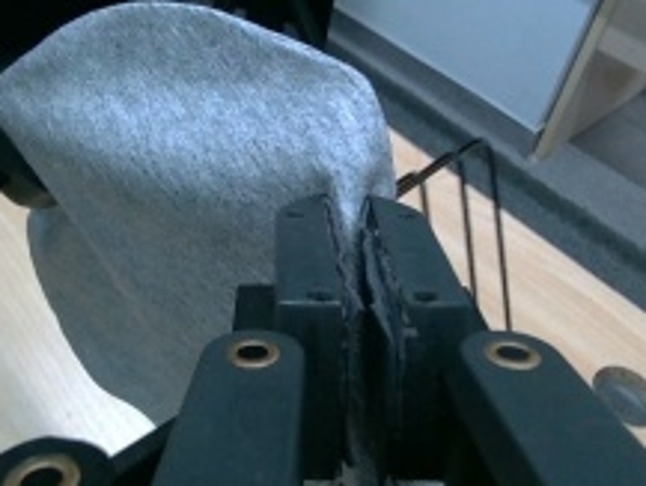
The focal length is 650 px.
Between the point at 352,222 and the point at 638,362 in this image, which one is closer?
the point at 352,222

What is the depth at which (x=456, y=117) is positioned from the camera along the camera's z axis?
5.664 ft

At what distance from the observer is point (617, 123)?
1808mm

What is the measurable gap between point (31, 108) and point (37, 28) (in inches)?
60.58

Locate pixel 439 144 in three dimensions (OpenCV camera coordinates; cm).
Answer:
(29.1, -25.0, 164.2)

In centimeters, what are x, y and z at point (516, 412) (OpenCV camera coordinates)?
(1.8, 1.6, 6.3)

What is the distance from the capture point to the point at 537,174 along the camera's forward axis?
1604 millimetres

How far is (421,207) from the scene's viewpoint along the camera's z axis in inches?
23.37

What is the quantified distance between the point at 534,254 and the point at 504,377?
531 mm

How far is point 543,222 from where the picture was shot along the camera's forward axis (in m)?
1.487

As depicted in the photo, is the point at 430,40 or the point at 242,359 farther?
the point at 430,40

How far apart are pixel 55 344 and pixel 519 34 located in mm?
1372

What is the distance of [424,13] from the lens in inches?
66.10

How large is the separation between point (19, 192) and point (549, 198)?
1487 millimetres

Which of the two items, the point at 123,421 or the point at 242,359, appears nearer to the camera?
the point at 242,359

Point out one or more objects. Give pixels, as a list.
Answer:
- grey fabric (168, 135)

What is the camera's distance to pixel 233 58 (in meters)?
0.149

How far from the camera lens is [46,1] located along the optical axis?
146.5cm
